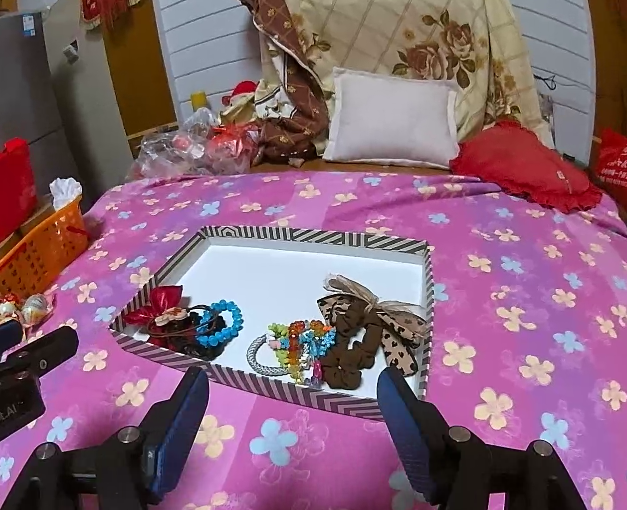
[request] Give a pixel on a flowered bedspread, and its distance along the optical axis in metres.
[reply] [535, 289], 0.331 m
[request] Judging by depth only, is pixel [289, 192] nearer to the viewer than pixel [196, 273]? Return a boolean.
[reply] False
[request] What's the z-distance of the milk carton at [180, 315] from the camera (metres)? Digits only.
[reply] No milk carton visible
